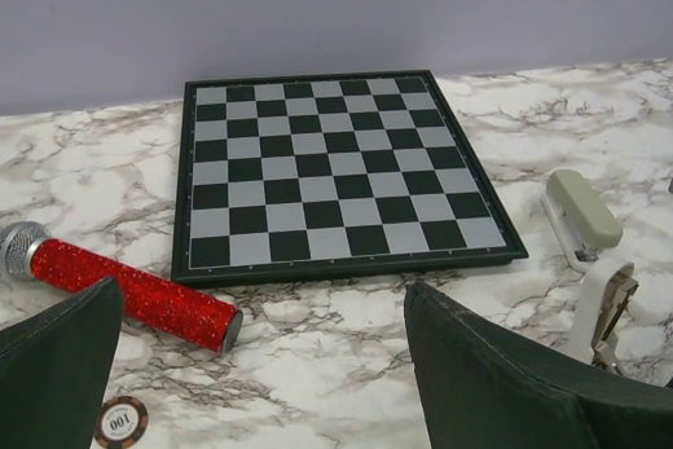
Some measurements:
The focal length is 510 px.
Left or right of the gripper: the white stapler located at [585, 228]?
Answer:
right
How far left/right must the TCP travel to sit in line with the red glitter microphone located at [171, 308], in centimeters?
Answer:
8 left
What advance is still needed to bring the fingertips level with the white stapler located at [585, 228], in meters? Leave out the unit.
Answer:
0.20
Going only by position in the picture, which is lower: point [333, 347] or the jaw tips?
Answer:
point [333, 347]
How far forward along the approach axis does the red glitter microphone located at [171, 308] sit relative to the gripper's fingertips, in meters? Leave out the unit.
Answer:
0.13
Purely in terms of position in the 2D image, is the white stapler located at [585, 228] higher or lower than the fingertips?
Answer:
higher
